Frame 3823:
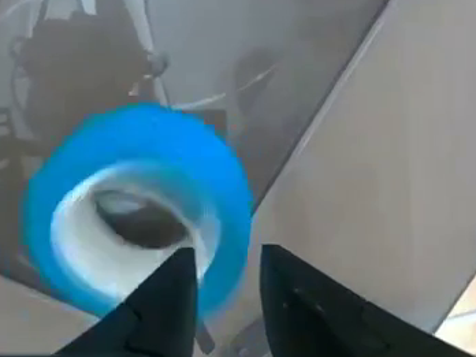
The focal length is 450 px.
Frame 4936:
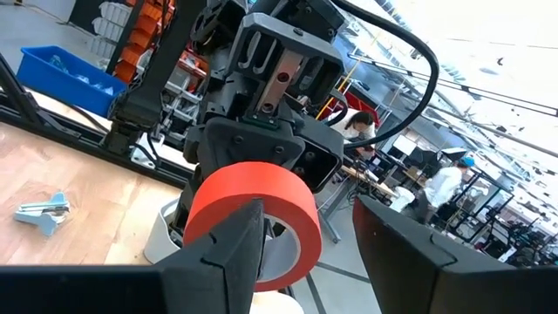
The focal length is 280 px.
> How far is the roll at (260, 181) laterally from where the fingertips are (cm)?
left by 1.9
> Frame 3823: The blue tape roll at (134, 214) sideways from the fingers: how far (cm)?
left by 2.7
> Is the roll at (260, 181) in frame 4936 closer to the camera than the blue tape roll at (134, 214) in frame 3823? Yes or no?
Yes
